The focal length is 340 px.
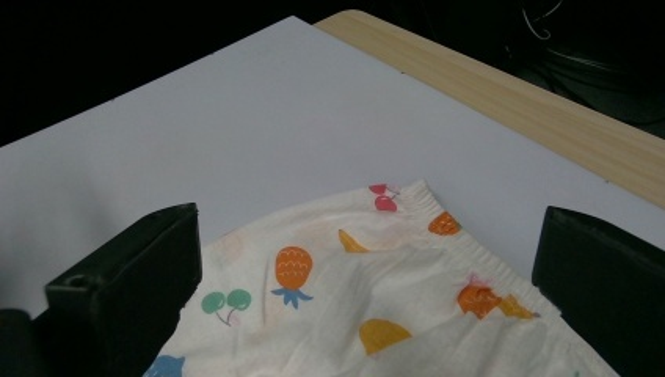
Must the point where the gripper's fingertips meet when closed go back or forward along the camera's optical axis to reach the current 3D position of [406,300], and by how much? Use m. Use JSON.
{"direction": "forward", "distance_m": 0.084}

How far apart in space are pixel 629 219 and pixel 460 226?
0.366 ft

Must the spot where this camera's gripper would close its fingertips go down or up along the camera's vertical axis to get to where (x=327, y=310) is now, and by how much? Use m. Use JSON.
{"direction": "down", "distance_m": 0.064}

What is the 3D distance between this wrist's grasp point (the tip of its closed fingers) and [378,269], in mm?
108

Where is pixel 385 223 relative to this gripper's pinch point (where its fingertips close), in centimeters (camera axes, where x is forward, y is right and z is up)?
(12.0, 2.7, -1.8)

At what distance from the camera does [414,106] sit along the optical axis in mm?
313

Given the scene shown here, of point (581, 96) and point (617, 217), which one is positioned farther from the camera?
point (581, 96)

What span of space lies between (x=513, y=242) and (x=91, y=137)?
38.4 centimetres

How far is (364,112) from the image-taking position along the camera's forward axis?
1.036 ft

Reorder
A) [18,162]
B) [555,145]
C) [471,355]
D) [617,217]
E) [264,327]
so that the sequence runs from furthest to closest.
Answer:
[18,162]
[555,145]
[617,217]
[264,327]
[471,355]

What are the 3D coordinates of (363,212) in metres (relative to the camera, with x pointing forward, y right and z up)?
(0.240, 0.022, -0.017)

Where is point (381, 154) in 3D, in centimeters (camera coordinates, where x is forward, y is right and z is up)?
(28.1, 4.1, 2.8)

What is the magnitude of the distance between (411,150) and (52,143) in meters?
0.348

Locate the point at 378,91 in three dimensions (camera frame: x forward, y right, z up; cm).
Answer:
(33.2, 4.5, 9.4)

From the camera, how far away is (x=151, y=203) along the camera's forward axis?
274 millimetres

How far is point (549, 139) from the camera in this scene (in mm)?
299

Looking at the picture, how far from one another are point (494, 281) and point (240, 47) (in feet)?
1.227

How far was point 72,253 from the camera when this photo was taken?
25.1cm

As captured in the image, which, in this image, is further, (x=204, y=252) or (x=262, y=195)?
(x=262, y=195)

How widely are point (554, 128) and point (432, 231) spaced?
0.181 metres

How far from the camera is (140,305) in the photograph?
0.207 ft

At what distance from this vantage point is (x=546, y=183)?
24.4 cm

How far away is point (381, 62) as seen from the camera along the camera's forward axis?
0.363 metres

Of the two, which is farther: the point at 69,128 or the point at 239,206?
the point at 69,128

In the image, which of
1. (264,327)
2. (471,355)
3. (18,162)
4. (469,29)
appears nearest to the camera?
(471,355)

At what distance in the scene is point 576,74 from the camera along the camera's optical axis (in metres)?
1.307

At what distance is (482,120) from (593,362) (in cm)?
19.1
